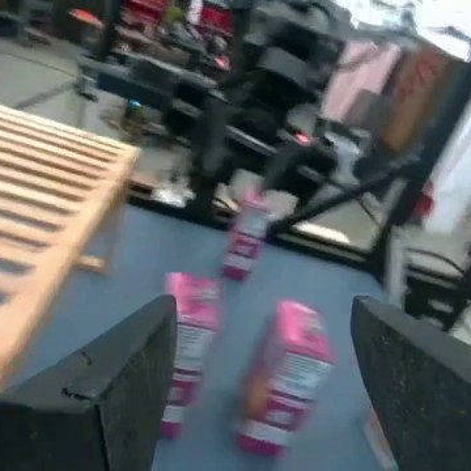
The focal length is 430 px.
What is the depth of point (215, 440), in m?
0.381
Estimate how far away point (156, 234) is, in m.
0.688
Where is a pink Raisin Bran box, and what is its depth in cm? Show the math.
Pixel: (192, 289)
Edge pixels: (188, 405), (193, 276)
Size in the image = √((193 - 188)² + (405 - 276)²) = 129 px
True size ≈ 10.6 cm
Distance = focal length × true size / size in the image = 430 × 10.6 / 129 = 35.3 cm
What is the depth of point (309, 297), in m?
0.671
